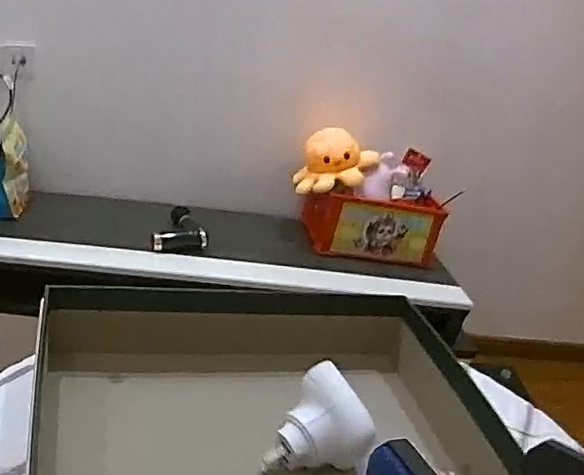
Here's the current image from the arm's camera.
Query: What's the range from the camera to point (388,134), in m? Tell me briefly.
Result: It's about 1.51 meters away.
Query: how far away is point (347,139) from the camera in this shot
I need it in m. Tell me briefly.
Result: It's 1.33 meters away.
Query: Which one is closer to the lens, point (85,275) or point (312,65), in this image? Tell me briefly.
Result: Point (85,275) is nearer the lens.
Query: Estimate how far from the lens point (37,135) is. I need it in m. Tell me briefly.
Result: Its depth is about 1.30 meters.
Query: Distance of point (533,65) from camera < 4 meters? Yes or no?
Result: yes
